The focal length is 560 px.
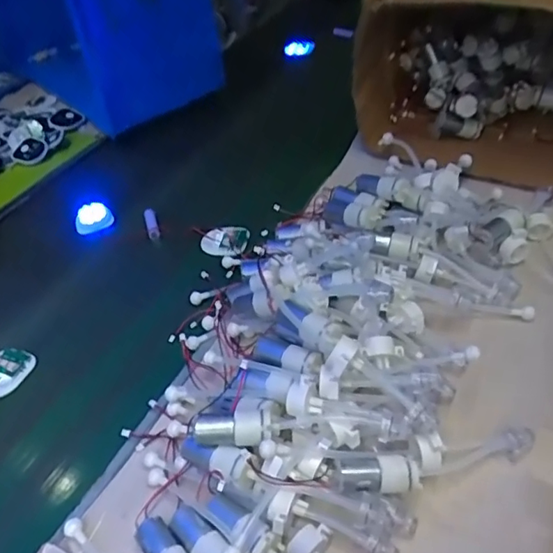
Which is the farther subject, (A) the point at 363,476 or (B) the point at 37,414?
(B) the point at 37,414

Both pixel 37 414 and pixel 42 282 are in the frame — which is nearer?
pixel 37 414

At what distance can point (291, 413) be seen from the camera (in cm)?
43.7

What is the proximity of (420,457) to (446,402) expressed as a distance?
0.221ft

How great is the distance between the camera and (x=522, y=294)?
53.8 cm

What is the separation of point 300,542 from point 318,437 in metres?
0.08

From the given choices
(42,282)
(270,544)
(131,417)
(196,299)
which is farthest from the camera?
(42,282)

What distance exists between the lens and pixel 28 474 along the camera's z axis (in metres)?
0.54

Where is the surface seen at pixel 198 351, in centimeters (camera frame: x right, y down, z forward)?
(-7.8, 7.6, 56.2)

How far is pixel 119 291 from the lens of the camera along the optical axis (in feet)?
2.13

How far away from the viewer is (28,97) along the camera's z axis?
106.6cm

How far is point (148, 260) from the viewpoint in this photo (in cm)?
68.4

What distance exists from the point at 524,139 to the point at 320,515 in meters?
0.60

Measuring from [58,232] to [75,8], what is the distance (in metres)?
0.31

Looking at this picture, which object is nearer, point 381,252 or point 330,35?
point 381,252

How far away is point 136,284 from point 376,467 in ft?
1.20

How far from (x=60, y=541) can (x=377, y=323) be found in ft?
1.04

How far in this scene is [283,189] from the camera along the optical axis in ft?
3.90

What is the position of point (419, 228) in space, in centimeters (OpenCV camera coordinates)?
(15.3, -5.1, 59.5)

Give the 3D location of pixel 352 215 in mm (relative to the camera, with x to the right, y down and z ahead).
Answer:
(82, -66, 606)

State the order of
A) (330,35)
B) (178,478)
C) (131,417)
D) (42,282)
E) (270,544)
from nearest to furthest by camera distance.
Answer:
(270,544) < (178,478) < (131,417) < (42,282) < (330,35)

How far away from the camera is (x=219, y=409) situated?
0.47m

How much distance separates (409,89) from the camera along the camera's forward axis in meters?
0.79
